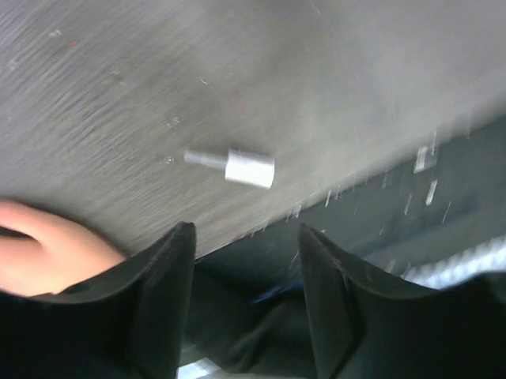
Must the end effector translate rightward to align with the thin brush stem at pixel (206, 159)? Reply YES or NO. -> NO
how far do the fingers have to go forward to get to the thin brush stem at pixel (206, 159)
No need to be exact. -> Something like 7 centimetres.
